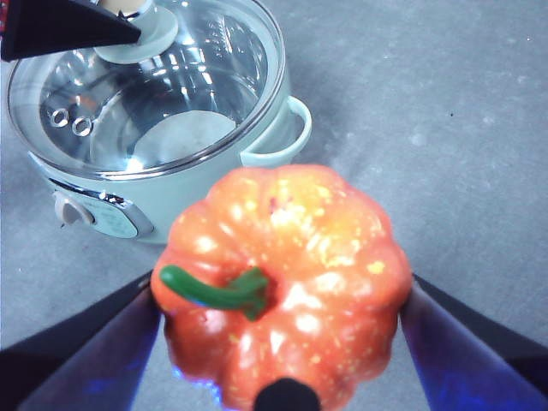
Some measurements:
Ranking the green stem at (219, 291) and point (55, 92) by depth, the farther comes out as point (55, 92).
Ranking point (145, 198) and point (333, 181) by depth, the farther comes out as point (145, 198).
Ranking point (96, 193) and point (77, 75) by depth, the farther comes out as point (77, 75).
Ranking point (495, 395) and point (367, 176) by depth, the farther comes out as point (367, 176).
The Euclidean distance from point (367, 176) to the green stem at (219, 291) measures 35.9 cm.
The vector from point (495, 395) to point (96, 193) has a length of 29.2 cm.
